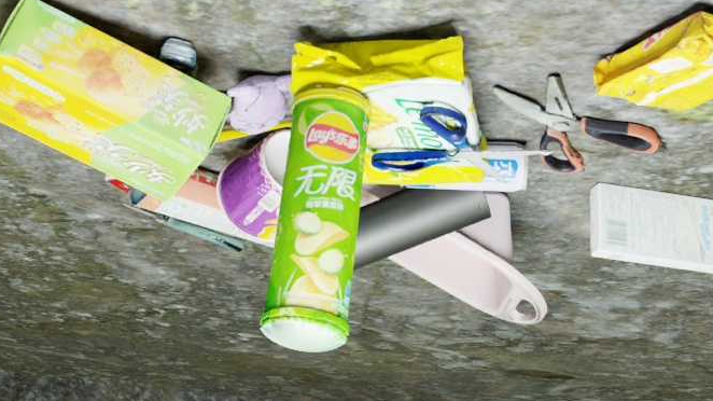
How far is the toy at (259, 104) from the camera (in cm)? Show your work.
Edges: (227, 93), (291, 93)
Physical size parallel to the image plane: about 6.4 cm
Apparent size = 291 - 227 = 64 px
Focal length: about 990 px
Distance = focal length * physical size / apparent size = 990 * 6.4 / 64 = 99.0 cm
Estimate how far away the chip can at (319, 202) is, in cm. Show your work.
Edges: (326, 86), (301, 351)
Physical size parallel to the image plane: about 22.2 cm
Apparent size = sqrt((326 - 301)^2 + (351 - 86)^2) = 266 px
Distance = focal length * physical size / apparent size = 990 * 22.2 / 266 = 82.6 cm
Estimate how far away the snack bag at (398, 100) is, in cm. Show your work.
Edges: (290, 89), (471, 89)
Physical size parallel to the image plane: about 17.2 cm
Apparent size = 471 - 290 = 181 px
Distance = focal length * physical size / apparent size = 990 * 17.2 / 181 = 94.1 cm
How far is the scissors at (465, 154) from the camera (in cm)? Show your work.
Edges: (372, 164), (552, 151)
Physical size parallel to the image plane: about 16.8 cm
Apparent size = sqrt((552 - 372)^2 + (164 - 151)^2) = 180 px
Distance = focal length * physical size / apparent size = 990 * 16.8 / 180 = 92.4 cm
